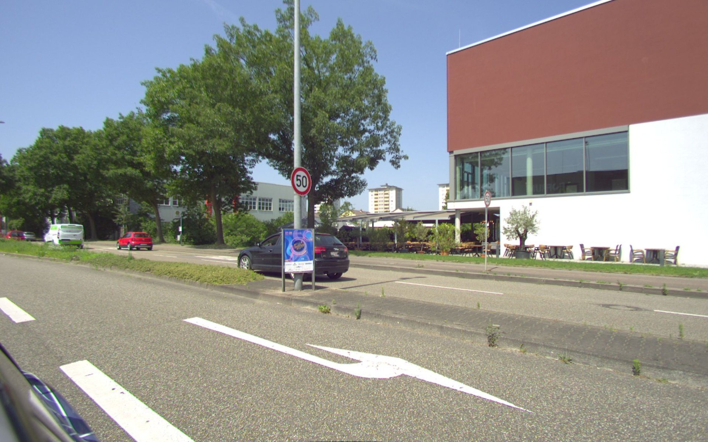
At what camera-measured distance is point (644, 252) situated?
19.2 meters

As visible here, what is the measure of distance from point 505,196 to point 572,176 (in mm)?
14306

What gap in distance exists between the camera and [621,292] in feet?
33.9

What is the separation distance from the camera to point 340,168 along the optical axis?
22.3 metres

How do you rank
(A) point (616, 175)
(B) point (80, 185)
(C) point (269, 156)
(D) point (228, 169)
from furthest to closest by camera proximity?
(B) point (80, 185) → (A) point (616, 175) → (D) point (228, 169) → (C) point (269, 156)

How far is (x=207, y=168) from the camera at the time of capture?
91.9ft

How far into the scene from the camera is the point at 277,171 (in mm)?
28908

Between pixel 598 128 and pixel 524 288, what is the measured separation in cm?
1538

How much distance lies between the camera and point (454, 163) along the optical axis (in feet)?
86.1

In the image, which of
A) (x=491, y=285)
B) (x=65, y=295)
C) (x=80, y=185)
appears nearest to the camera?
(x=65, y=295)

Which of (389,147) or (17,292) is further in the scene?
(389,147)

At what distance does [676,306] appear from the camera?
7861 mm

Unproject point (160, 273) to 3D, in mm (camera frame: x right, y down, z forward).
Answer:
(-5374, 1489, 10499)

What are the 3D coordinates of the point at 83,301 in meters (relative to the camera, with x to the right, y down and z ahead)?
(-5.41, 1.62, 7.52)

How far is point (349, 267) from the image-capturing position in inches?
369

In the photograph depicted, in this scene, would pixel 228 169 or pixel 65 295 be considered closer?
pixel 65 295

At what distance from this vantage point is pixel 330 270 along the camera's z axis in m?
9.51

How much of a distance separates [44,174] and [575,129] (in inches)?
2413

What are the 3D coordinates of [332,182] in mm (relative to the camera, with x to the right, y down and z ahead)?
(-1089, -2437, 24381)

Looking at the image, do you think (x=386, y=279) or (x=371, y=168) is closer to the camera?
(x=386, y=279)

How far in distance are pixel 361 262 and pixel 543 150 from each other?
1895 cm

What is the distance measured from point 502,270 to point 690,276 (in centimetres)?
564

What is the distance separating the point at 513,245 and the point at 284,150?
15.7 m
